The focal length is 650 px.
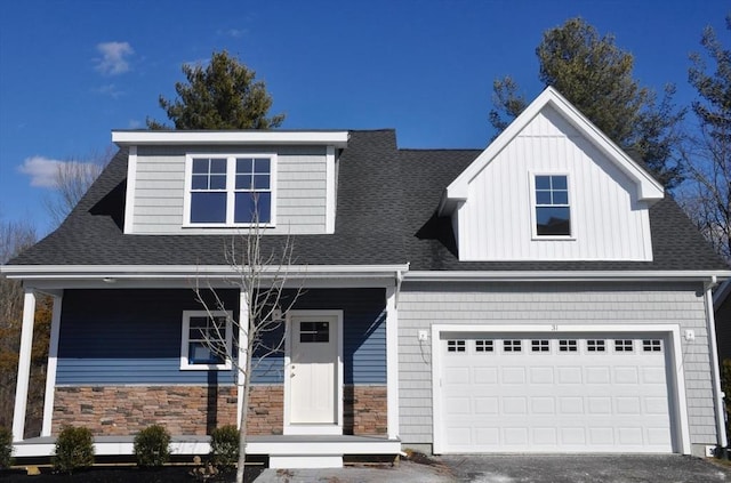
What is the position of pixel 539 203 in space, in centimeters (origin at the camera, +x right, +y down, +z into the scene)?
(340, -73, 1259)

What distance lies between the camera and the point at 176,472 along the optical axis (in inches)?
379

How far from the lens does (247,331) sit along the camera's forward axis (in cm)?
1018

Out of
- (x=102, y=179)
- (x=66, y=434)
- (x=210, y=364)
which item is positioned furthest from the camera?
(x=102, y=179)

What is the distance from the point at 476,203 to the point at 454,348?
2.83 m

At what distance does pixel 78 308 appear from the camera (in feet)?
39.1

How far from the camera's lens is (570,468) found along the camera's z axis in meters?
10.5

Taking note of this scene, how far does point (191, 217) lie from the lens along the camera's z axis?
40.5 ft

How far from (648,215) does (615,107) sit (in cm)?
1347

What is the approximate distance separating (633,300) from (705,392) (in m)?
2.05

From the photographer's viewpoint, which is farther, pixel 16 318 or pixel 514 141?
pixel 16 318

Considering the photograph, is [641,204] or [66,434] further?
[641,204]

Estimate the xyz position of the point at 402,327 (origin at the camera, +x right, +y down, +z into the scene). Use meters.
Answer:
(0.70, 1.61, 12.10)

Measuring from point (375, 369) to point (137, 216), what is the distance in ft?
17.5

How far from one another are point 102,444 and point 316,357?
3836 millimetres

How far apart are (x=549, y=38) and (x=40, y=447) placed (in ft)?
76.7

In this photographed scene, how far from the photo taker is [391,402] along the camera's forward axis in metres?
10.6

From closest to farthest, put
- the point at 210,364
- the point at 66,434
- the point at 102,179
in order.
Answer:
the point at 66,434, the point at 210,364, the point at 102,179

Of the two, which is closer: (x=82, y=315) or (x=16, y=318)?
(x=82, y=315)

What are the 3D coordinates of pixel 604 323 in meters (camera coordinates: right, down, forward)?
(4.48, 1.54, 12.08)

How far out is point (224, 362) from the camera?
38.2ft

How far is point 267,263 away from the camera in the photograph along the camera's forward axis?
34.0 ft

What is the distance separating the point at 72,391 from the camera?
1155 centimetres
